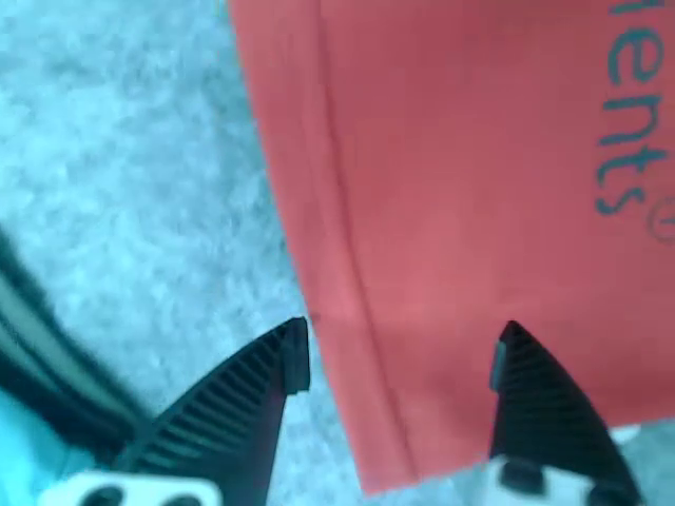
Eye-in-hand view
Q: Depth reading at the point at <432, 211>? Roughly is fine.
A: 12 cm
Q: Range to the point at <75, 377>? Roughly is fine.
A: 14 cm
Q: Compute the depth of the point at <256, 135> in camera coordinates. Roughly is fine.
A: 11 cm
Q: How far is the point at <266, 88> from me, looking through this camera? Roughly is fine.
A: 11 cm
Q: How far away does the point at <559, 188> sit from the point where this was shot? Roughly is fine.
A: 12 cm
